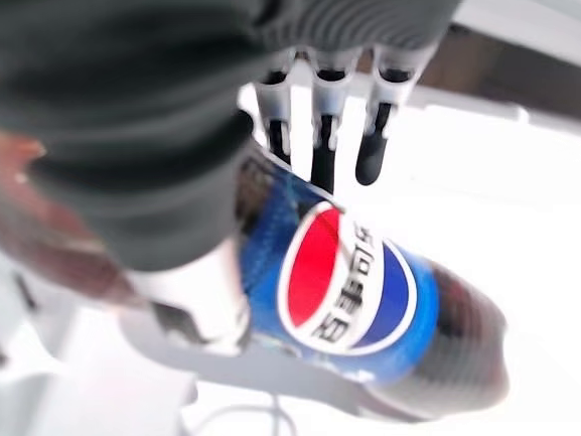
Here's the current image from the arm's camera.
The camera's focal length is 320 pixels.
[request] how far is it the surface at x=100, y=135 to the surface at x=328, y=258
Measure in meters. Digits only.
[reply] 0.09
[request] how much further is the surface at x=378, y=328 than the surface at x=449, y=2 from the cam
Measure in meters. Digits only.
[reply] 0.06
[request] If I'm looking through this camera, how far away is the surface at x=100, y=135? Measure in meters. Digits only.
[reply] 0.05
[request] Figure out the depth difference between the surface at x=490, y=309 and the closer surface at x=172, y=317
Measure in meters. Digits only.
[reply] 0.08
[request] Find out if the surface at x=106, y=296 is farther than 0.21 metres from the camera
[reply] no
